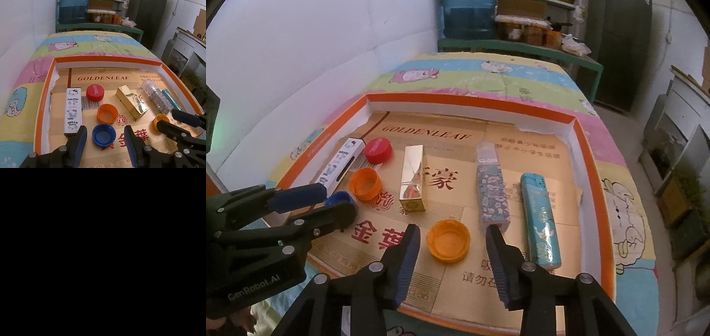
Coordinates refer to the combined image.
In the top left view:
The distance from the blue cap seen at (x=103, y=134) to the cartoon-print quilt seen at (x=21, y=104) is 0.159 m.
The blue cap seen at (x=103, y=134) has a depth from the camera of 0.125 m.
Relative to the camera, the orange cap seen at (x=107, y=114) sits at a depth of 0.151 m.
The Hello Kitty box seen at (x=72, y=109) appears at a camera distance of 0.140 m.
